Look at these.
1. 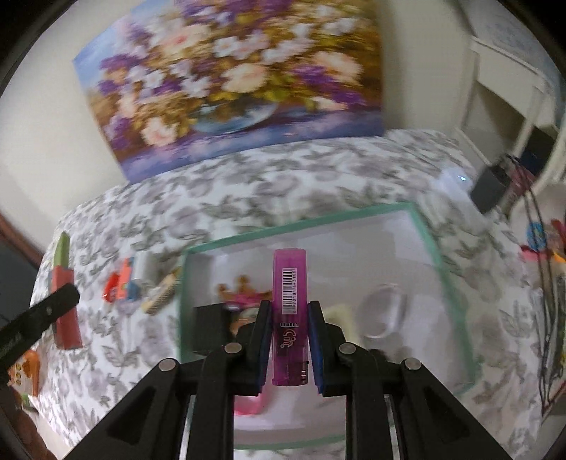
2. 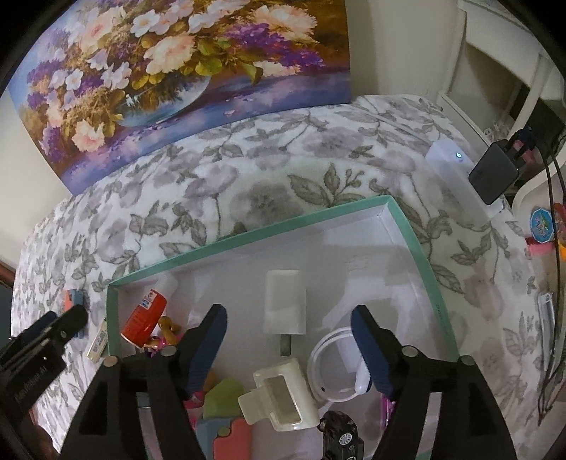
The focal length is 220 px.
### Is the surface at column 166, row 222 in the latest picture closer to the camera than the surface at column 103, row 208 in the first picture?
yes

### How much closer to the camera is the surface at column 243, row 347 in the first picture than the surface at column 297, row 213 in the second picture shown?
0.135 meters

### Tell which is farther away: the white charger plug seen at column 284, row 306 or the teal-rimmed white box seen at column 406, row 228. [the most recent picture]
the teal-rimmed white box

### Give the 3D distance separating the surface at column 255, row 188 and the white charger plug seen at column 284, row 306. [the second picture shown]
0.142 meters

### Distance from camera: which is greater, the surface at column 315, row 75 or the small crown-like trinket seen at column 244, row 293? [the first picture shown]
the surface at column 315, row 75

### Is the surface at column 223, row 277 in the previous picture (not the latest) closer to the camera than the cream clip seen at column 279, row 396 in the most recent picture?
no

